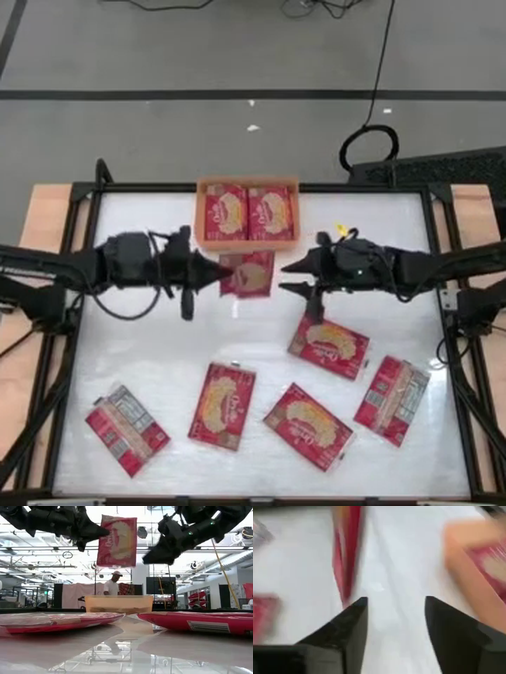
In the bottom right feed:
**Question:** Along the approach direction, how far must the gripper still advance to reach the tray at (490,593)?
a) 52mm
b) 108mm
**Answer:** b) 108mm

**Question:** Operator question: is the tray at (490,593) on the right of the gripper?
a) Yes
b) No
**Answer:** a) Yes

